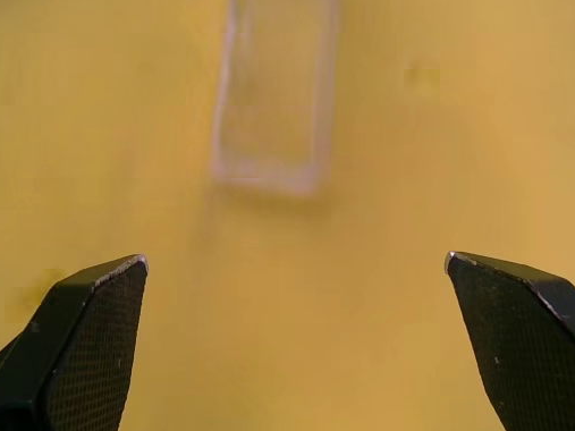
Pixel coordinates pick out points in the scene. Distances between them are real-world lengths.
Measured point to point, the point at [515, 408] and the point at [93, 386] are 7.2 centimetres apart.
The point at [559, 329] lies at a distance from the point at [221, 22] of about 13.8 centimetres.
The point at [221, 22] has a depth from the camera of 15.6 centimetres.
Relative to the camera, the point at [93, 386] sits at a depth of 6.8 centimetres.
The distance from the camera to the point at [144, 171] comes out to 14.0 centimetres.
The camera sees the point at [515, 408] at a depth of 7.8 centimetres.
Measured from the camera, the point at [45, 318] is 6.4 centimetres away.
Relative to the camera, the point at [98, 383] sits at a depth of 7.0 centimetres.
